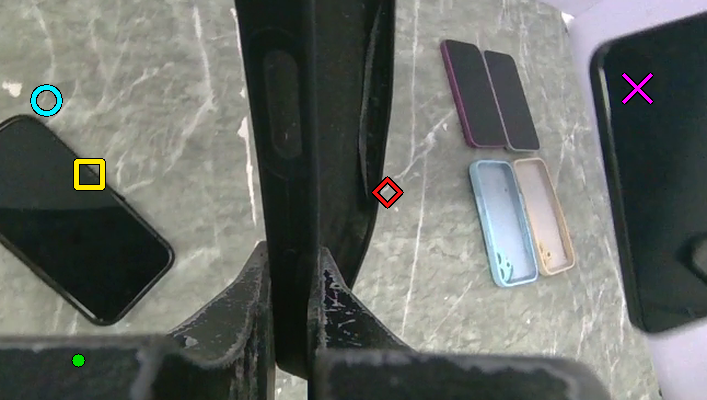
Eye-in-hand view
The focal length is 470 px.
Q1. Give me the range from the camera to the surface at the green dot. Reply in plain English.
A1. Looks like 33 millimetres.

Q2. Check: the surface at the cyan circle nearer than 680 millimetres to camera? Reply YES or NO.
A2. YES

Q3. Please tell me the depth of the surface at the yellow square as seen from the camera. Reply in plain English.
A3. Its depth is about 326 millimetres.

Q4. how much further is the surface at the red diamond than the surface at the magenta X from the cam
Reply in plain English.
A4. The surface at the red diamond is 288 millimetres farther back.

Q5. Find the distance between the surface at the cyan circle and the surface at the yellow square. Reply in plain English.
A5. About 67 millimetres, straight-line.

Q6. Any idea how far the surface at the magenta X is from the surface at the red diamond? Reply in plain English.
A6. 304 millimetres or so.

